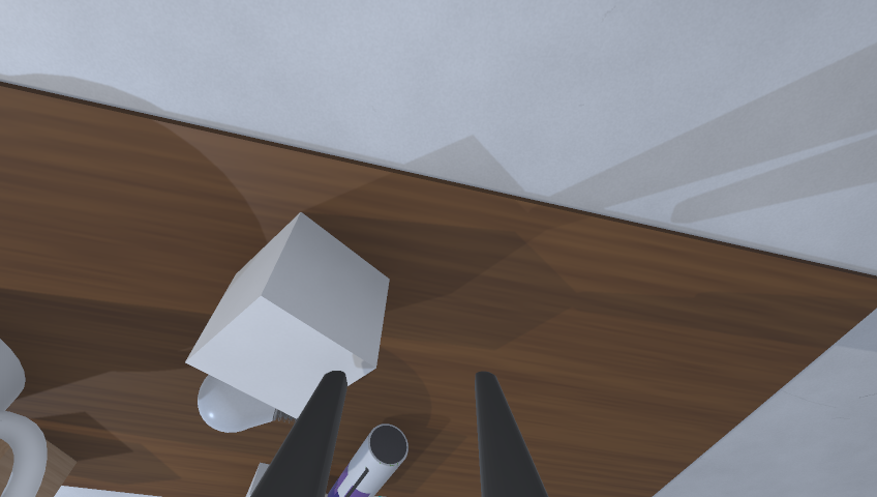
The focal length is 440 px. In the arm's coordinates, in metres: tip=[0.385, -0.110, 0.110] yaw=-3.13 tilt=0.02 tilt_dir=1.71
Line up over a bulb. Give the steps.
Bulb: pixel (233, 407)
Where the gripper would land: (418, 276)
Gap right in the image ≈ -0.073 m
Gap up in the image ≈ -0.045 m
Image right, in the arm's axes = (cos(yaw), sin(yaw)) = (cos(-3.13), sin(-3.13)) = (-1.000, -0.012)
Image up, in the arm's axes = (-sin(yaw), cos(yaw)) = (0.012, -1.000)
Move = gap right · image right + gap up · image up = -0.073 · (-1.000, -0.012) + (-0.045) · (0.012, -1.000) = (0.072, 0.046) m
New position = tip + move = (0.385, -0.110) + (0.072, 0.046) = (0.457, -0.064) m
Length of the move = √(0.072² + 0.046²) = 0.085 m
Already lined up (within 0.02 m)? 0.085 ≥ 0.02, so no
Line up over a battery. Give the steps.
Battery: pixel (372, 463)
Where the gripper would land: (418, 276)
Gap right in the image ≈ -0.024 m
Gap up in the image ≈ -0.099 m
Image right, in the arm's axes = (cos(yaw), sin(yaw)) = (cos(-3.13), sin(-3.13)) = (-1.000, -0.012)
Image up, in the arm's axes = (-sin(yaw), cos(yaw)) = (0.012, -1.000)
Move = gap right · image right + gap up · image up = -0.024 · (-1.000, -0.012) + (-0.099) · (0.012, -1.000) = (0.023, 0.099) m
New position = tip + move = (0.385, -0.110) + (0.023, 0.099) = (0.408, -0.011) m
Length of the move = √(0.023² + 0.099²) = 0.102 m
Already lined up (within 0.02 m)? 0.102 ≥ 0.02, so no
